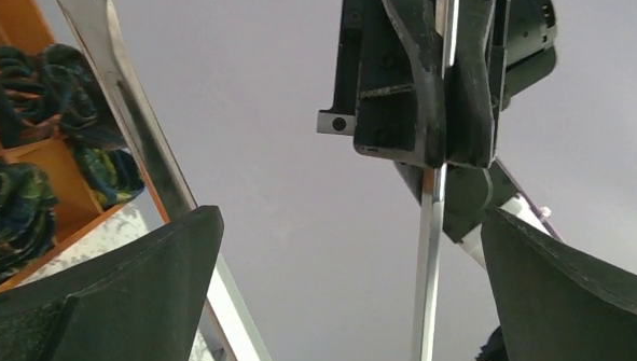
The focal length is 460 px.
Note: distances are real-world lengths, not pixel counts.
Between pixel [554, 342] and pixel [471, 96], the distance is 6.2 cm.
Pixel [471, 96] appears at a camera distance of 12.0 cm.
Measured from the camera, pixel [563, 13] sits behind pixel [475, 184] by 38.1 cm.
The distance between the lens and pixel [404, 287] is 76.8 cm.
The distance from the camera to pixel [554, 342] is 9.5 cm.
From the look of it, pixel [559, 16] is 65.8 cm from the camera.
